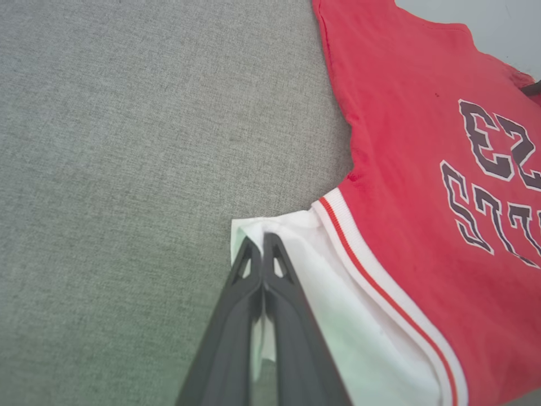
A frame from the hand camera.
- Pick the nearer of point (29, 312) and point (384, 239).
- Point (29, 312).
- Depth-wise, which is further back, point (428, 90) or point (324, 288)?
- Point (428, 90).
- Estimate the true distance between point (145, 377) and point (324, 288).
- 86 millimetres.
